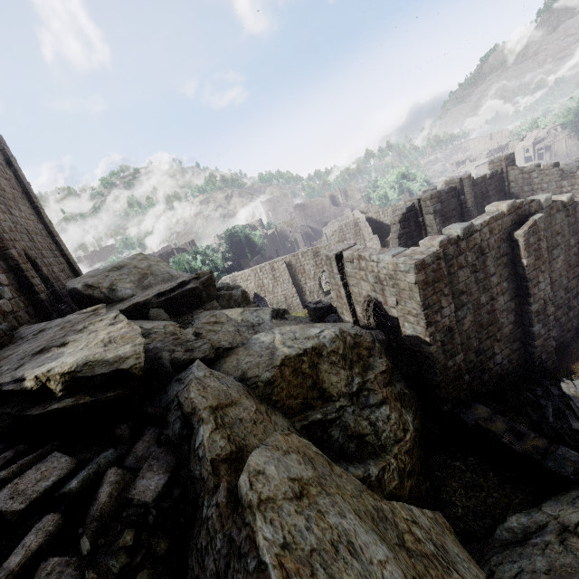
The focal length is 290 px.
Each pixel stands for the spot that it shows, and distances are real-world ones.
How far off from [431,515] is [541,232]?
10.8 meters

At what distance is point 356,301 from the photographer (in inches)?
537

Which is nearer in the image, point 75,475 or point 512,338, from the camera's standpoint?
point 75,475

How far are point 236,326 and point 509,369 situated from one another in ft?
37.9

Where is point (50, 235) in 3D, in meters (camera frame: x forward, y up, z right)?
(19.30, 3.59, -15.95)

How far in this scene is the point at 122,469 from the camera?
4215 millimetres

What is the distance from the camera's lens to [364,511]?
162 inches

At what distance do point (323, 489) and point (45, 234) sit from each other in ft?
74.7

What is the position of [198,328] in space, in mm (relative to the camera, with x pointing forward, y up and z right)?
(9031, -1228, -2836)

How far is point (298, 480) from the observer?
355cm

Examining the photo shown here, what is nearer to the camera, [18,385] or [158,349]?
[18,385]

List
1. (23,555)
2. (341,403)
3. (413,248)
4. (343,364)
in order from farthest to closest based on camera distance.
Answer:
1. (413,248)
2. (343,364)
3. (341,403)
4. (23,555)

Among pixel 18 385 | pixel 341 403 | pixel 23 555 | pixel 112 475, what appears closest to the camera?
pixel 23 555

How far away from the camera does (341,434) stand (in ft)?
23.0

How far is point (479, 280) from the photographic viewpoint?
10.6 meters

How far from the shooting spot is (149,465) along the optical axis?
4.52 m

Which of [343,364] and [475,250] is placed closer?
[343,364]

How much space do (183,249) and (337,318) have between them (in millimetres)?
46632

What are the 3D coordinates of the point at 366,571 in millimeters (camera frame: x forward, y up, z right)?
(3033, -2953, 810)

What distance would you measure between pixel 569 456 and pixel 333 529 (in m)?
8.88

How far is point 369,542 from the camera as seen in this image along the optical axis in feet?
11.2

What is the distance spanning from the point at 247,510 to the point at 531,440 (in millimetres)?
9867

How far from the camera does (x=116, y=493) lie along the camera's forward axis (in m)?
3.98
